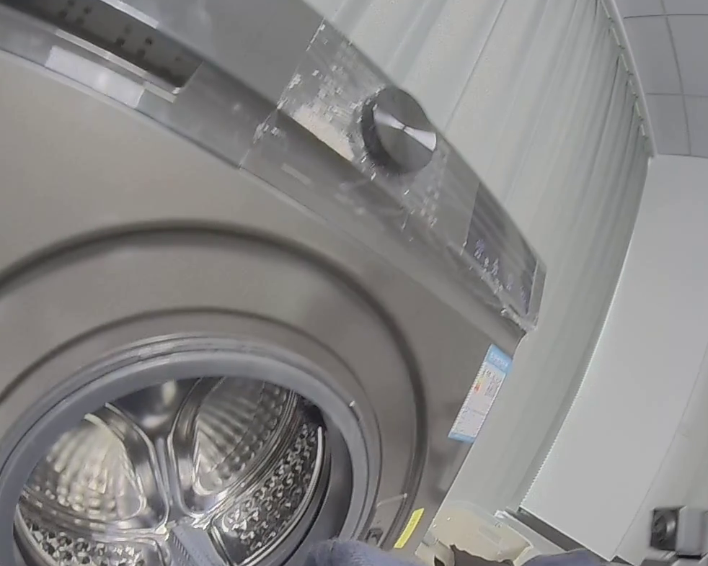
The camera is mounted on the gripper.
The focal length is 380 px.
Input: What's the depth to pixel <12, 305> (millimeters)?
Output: 154
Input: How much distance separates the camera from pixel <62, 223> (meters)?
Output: 0.162
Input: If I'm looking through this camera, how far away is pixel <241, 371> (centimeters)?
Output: 23.0
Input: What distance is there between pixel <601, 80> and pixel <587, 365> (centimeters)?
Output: 171.5
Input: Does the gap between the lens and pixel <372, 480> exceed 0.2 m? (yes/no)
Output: yes
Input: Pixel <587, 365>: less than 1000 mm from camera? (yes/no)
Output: no
